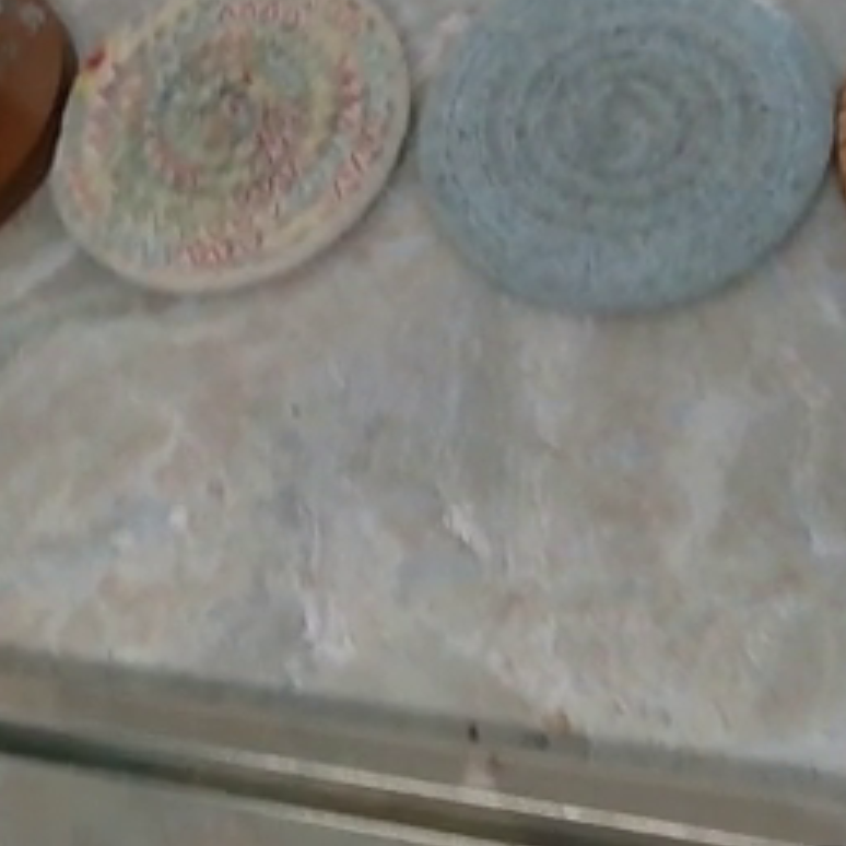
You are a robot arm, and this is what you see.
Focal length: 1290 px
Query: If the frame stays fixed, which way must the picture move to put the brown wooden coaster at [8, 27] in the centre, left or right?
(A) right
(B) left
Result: A
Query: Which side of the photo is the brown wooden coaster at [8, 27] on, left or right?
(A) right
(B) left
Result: B
